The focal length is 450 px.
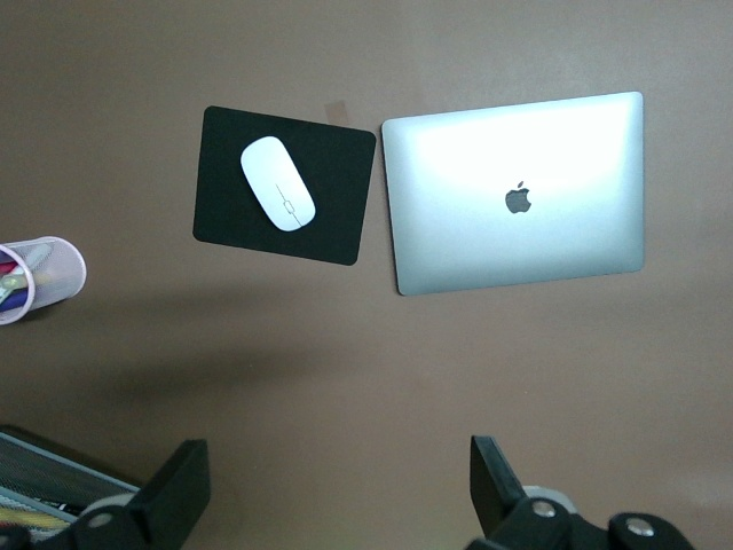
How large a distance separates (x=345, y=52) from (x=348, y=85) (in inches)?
1.44

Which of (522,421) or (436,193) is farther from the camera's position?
(522,421)

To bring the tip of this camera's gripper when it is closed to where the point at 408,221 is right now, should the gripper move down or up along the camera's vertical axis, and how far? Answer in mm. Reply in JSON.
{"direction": "up", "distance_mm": 133}

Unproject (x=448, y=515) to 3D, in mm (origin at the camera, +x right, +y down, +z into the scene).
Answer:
(110, 329, 618)

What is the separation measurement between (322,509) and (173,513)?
56.0 cm

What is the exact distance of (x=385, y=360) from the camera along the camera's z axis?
578 mm

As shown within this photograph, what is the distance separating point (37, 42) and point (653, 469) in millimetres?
944

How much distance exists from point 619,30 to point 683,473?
22.67 inches

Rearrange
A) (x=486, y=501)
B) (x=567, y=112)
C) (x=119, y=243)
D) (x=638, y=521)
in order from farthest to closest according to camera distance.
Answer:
(x=119, y=243) > (x=567, y=112) > (x=486, y=501) > (x=638, y=521)

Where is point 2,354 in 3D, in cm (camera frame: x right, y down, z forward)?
(-48.8, 9.9, 58.5)

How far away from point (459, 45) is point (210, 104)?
299mm

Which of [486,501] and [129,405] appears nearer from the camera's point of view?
[486,501]

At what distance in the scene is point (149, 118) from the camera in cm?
52.6

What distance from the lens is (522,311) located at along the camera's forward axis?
1.846 ft

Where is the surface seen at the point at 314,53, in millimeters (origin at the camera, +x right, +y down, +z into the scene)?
(-64, -262, 510)

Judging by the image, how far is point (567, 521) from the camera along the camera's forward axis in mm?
100

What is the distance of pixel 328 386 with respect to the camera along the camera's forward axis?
58.6cm

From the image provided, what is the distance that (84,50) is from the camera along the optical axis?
1.684ft

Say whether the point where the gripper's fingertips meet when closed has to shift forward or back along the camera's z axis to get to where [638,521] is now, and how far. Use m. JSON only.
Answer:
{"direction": "back", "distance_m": 0.069}

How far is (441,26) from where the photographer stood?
0.503 m

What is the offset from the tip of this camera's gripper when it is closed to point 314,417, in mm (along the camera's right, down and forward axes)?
(-64, 122, 430)

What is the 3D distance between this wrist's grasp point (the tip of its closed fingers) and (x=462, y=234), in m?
0.412

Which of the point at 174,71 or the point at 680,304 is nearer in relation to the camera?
the point at 174,71

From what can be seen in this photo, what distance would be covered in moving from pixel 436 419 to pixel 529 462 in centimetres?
14.3

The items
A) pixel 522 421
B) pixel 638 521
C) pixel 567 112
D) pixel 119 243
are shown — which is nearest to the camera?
pixel 638 521

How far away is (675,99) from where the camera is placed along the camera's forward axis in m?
0.512

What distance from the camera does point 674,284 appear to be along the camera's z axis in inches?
21.77
